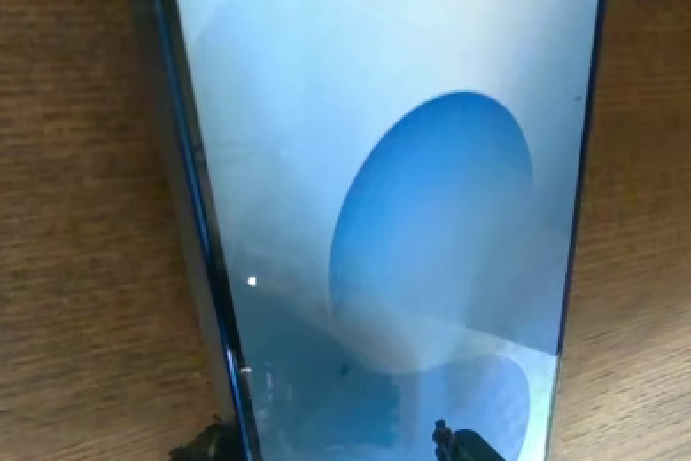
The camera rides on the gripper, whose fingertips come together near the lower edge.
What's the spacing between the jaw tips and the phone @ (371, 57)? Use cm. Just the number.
6
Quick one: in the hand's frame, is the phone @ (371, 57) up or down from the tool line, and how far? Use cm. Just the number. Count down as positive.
-6
